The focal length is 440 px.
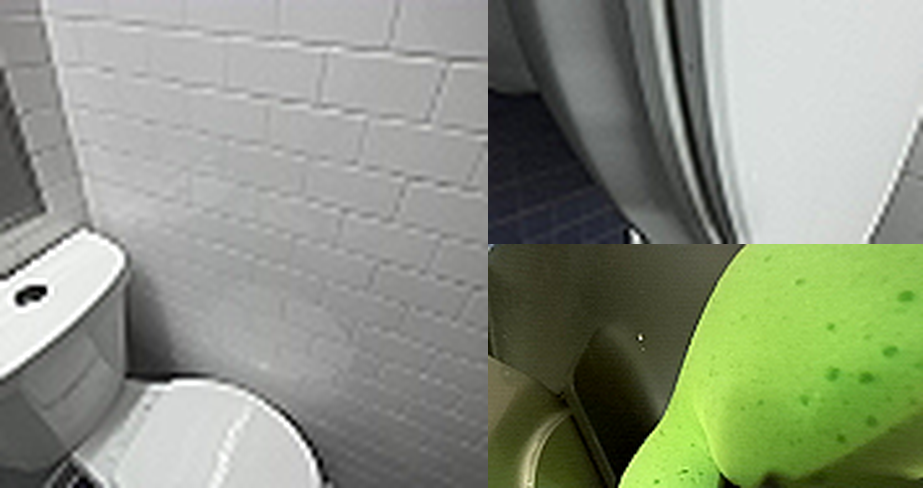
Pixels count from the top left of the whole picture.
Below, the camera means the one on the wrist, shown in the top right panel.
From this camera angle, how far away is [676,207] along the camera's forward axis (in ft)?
0.744

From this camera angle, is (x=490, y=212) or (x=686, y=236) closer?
(x=686, y=236)

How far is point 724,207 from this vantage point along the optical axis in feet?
0.647

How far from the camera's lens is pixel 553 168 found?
686 millimetres

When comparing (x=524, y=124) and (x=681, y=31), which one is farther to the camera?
(x=524, y=124)

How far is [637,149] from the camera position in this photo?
0.208m

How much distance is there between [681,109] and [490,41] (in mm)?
356

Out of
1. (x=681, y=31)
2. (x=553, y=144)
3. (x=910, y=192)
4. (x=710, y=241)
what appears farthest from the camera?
(x=553, y=144)

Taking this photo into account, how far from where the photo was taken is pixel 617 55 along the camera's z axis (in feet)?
0.595

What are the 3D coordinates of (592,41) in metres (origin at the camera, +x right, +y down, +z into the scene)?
(-0.045, -0.032, 0.184)

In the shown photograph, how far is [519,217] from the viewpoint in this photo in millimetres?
660

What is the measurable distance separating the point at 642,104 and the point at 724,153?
4.1 centimetres

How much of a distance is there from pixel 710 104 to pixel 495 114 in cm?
52.1

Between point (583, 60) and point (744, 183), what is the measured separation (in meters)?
0.087

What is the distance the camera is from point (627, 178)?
0.750 ft

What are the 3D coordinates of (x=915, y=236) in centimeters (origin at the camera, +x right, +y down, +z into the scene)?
(26.6, 14.5, 52.8)

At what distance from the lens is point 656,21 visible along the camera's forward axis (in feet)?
0.518

